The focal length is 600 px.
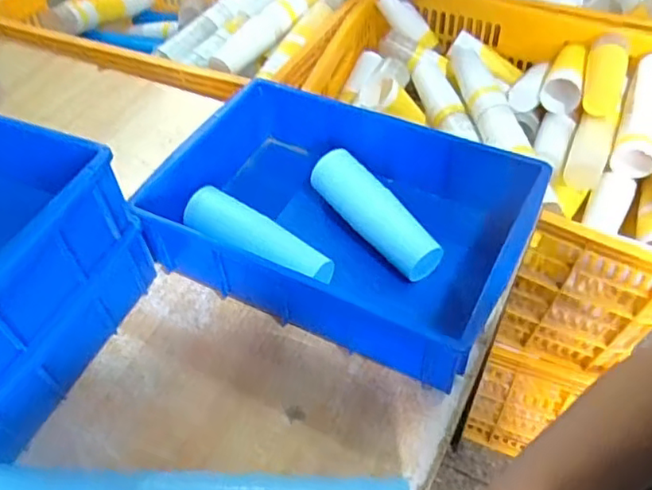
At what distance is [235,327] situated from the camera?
67.9cm

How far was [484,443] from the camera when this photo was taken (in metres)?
1.319

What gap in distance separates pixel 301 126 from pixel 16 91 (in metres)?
0.510

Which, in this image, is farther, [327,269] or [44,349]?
[327,269]

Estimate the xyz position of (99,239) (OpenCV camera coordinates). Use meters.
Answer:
(-0.225, -0.006, 0.602)

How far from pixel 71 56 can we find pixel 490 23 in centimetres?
72.7

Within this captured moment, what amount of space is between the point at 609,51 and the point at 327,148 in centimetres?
53.9

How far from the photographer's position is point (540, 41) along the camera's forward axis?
1074 mm

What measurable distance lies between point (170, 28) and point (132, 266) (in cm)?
78.3

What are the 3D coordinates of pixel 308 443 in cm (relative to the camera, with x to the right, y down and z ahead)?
(-1.7, 19.5, 59.3)

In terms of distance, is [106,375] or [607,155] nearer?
[106,375]

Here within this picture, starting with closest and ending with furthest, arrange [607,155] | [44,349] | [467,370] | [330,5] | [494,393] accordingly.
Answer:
[44,349], [467,370], [607,155], [330,5], [494,393]

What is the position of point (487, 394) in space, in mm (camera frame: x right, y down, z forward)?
(315, 291, 1176)

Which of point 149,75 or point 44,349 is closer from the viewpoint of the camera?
point 44,349

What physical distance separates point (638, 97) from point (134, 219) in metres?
0.783

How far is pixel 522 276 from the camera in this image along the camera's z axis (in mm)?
945

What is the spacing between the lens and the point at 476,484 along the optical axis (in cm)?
130.9

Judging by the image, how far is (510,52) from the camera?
111.6 cm

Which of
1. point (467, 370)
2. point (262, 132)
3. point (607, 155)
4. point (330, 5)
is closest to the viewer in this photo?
point (467, 370)

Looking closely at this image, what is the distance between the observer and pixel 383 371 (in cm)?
63.1

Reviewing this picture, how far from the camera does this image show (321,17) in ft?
3.535

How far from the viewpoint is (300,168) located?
0.827 m

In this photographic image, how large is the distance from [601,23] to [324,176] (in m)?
0.625
